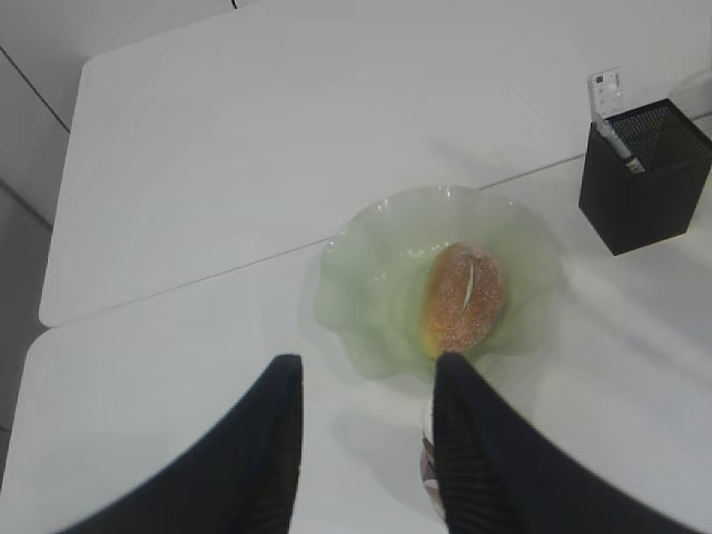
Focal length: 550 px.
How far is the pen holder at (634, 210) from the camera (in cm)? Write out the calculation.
True size: about 12.1 cm
Edges: (625, 113), (666, 237)
Size in the image = sqrt((666 - 625)^2 + (237 - 113)^2) = 131 px
Distance from the camera = focal length * true size / size in the image = 550 * 12.1 / 131 = 50.8 cm
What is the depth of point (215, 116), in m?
0.81
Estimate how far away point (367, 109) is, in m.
0.74
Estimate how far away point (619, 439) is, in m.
0.42
